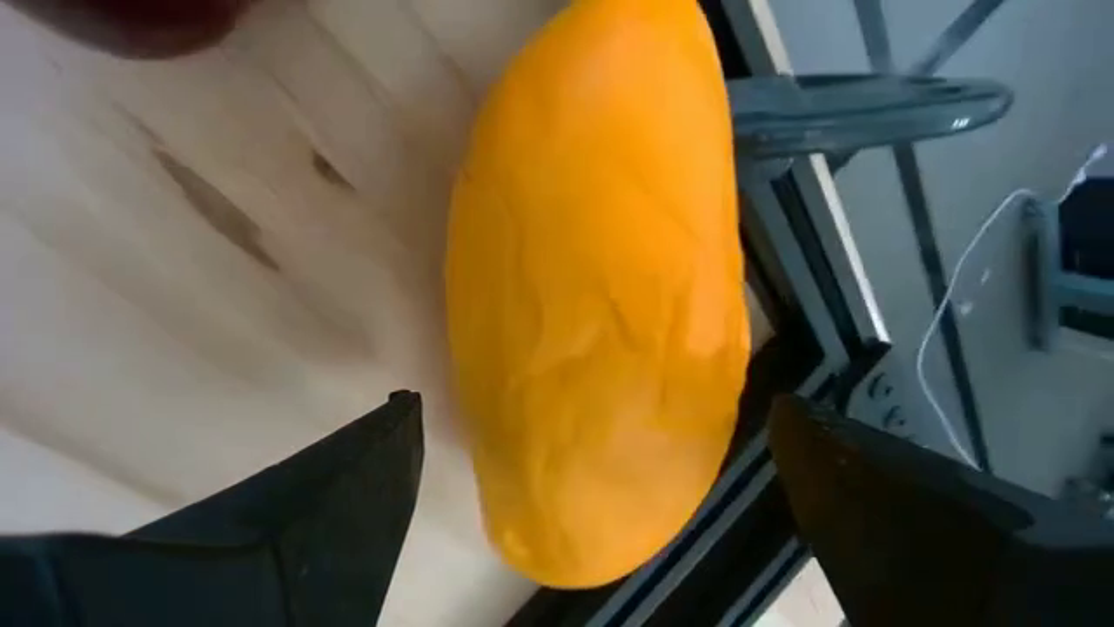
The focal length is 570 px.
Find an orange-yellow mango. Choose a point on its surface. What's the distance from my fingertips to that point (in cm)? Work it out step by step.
Where the fingertips would meet: at (608, 415), depth: about 10.9 cm
Orange-yellow mango: at (592, 298), depth: about 9.1 cm
Forward = object depth - fingertip depth = 9.1 - 10.9 = -1.8 cm
Right of the fingertips: about -0.4 cm
Down from the fingertips: about -2.2 cm
Distance = sqrt(forward^2 + right^2 + down^2) = sqrt((-1.8)^2 + (-0.4)^2 + (-2.2)^2) = 2.9 cm
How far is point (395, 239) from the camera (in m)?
0.119
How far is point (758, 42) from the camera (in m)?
0.121
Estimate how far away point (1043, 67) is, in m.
1.707
